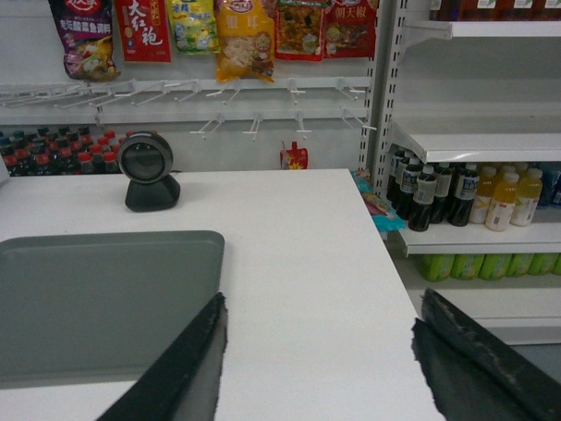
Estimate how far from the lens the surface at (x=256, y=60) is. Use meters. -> 1.108 meters
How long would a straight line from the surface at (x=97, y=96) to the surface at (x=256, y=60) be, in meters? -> 0.524 meters
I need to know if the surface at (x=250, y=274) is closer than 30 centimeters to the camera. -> no
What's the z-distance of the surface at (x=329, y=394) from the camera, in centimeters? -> 35.3 centimeters
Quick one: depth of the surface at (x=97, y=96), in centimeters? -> 119.0 centimeters
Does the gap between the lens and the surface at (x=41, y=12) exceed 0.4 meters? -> yes
